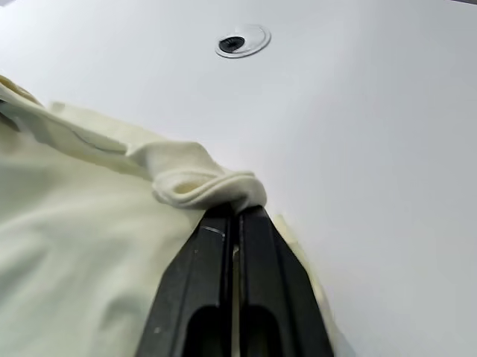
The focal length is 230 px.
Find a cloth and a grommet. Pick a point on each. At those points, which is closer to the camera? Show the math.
Cloth: at (98, 191), depth ≈ 14.3 cm
Grommet: at (249, 39), depth ≈ 24.5 cm
Comparison: 14.3 < 24.5
Answer: cloth
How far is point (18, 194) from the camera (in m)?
0.14
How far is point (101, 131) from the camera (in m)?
0.14
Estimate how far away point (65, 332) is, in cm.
11.2
